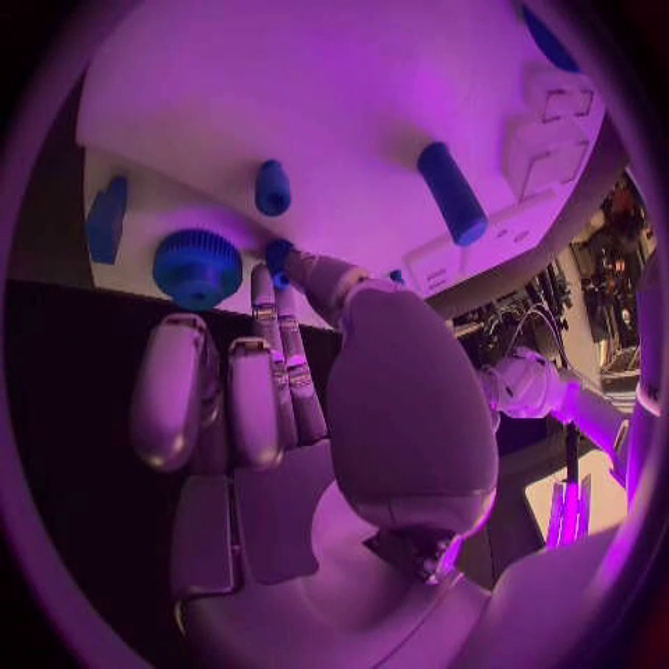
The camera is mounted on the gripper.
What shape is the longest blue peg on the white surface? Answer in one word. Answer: Cylindrical
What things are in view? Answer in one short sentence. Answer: A robot hand is reaching toward a white surface with several blue parts on it, and there is other equipment in the background.
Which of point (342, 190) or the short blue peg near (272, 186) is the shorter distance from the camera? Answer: The short blue peg near (272, 186)
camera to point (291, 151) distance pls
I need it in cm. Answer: 6.0 centimeters
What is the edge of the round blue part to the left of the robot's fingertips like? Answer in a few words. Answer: Ridged with many small teeth
